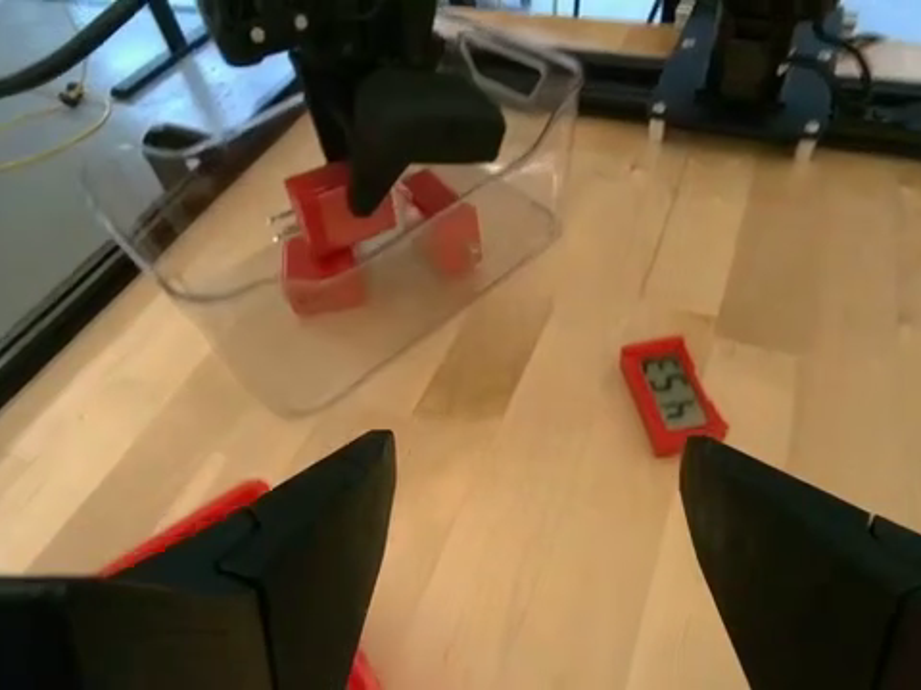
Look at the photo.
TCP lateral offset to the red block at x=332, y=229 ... Left 0.096 meters.
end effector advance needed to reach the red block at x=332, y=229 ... 0.269 meters.
